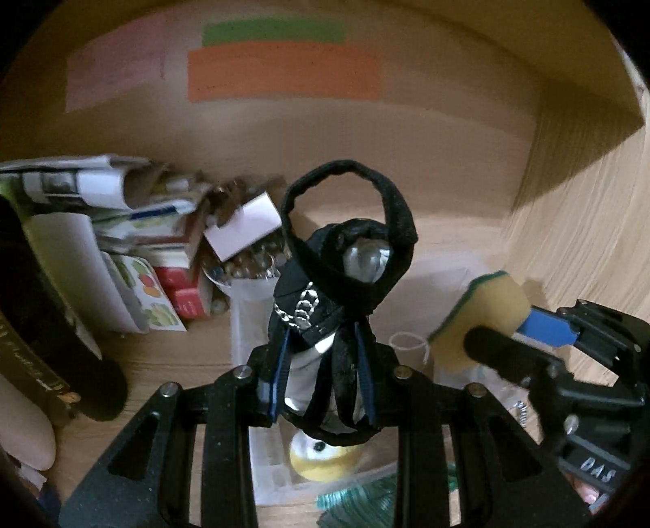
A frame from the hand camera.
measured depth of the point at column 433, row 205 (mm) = 325
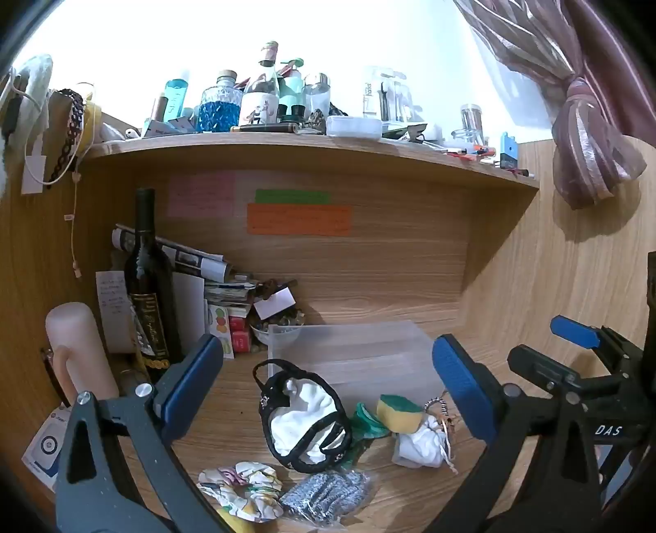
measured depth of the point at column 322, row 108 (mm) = 336
